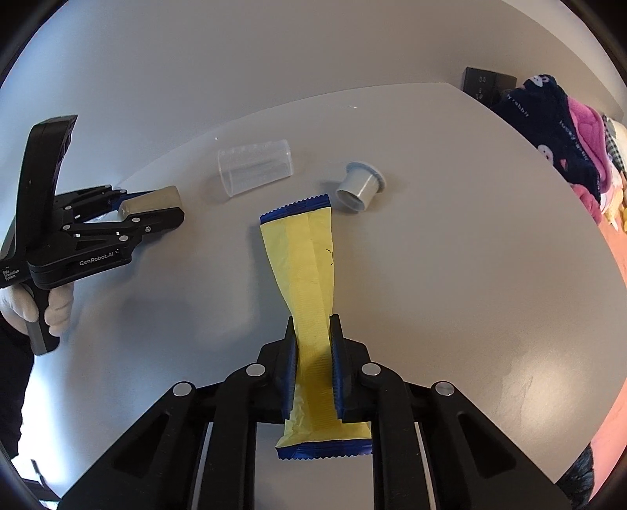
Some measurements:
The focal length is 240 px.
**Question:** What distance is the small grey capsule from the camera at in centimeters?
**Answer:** 15.7 centimeters

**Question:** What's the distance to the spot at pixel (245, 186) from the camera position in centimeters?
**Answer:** 19.8 centimeters

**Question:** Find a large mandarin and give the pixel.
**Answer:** I can't answer that: there isn't a large mandarin in the photo.

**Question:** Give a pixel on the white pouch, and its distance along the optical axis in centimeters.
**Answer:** This image doesn't seem to have a white pouch in it.

